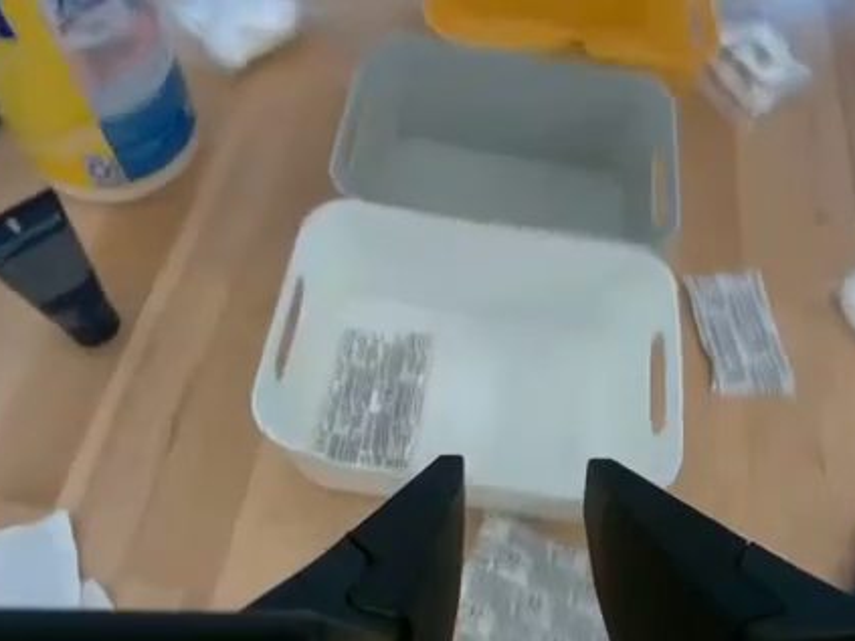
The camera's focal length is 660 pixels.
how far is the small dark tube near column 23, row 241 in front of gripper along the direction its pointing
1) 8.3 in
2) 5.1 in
1
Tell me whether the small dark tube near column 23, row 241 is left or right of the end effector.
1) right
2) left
2
